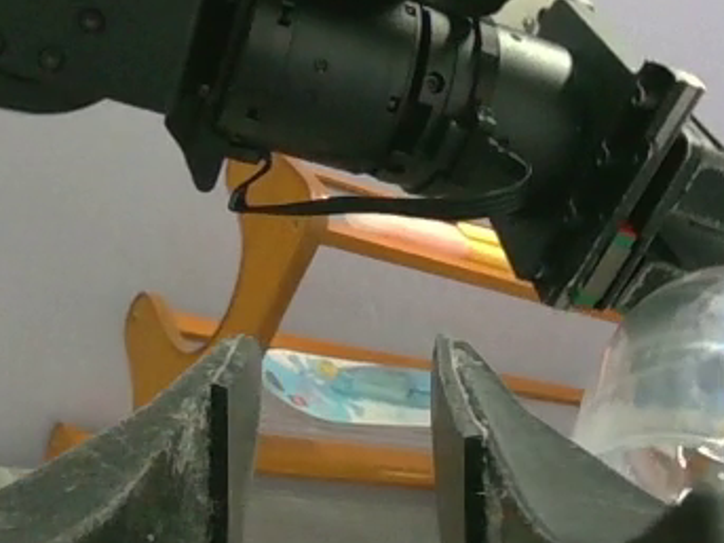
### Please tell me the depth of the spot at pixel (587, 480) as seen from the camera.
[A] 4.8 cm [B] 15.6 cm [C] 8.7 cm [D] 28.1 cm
C

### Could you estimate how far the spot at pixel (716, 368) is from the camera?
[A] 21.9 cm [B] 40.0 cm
A

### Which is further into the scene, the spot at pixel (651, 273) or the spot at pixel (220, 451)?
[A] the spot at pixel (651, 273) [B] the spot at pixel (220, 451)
A

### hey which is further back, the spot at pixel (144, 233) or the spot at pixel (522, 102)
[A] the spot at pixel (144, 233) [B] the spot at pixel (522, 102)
A

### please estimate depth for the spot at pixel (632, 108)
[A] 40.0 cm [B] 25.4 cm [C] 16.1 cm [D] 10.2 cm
B

